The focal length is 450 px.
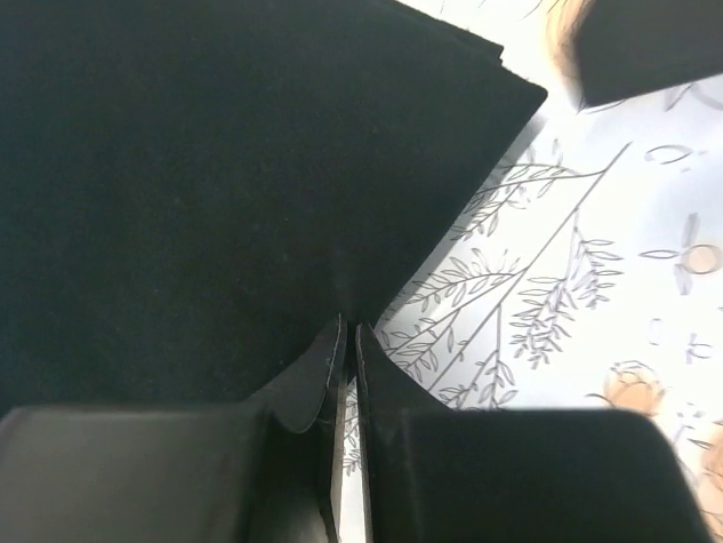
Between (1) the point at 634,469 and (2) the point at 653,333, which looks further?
(2) the point at 653,333

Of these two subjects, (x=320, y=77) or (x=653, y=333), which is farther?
(x=320, y=77)

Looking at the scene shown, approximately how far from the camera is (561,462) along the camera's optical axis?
3.1 cm

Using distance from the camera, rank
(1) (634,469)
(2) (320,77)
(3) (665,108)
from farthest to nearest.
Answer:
(2) (320,77), (3) (665,108), (1) (634,469)

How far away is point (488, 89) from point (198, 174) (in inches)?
4.58

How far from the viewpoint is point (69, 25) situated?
0.197 meters

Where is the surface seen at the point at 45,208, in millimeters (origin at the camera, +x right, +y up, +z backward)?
(-148, 29, -204)

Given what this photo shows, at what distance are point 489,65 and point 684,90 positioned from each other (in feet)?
0.187

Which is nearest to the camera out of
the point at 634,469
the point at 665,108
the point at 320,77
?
the point at 634,469

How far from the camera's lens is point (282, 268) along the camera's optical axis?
0.174 meters

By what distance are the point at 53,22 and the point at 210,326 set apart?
0.156m

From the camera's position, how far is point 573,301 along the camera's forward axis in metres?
0.147

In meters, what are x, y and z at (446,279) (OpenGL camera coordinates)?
(0.030, -0.003, -0.160)

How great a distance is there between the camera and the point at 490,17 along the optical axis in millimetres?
147

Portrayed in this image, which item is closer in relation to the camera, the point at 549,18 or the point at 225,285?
the point at 549,18

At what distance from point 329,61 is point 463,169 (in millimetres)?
63

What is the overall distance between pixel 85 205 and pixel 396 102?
14.7 centimetres

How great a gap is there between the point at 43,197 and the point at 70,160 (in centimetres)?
2.2

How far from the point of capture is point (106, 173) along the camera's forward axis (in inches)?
7.72

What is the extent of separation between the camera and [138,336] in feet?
0.630

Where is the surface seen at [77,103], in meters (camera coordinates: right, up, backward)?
(-0.129, 0.076, -0.199)

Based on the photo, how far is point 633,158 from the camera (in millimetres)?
139

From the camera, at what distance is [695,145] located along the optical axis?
133mm
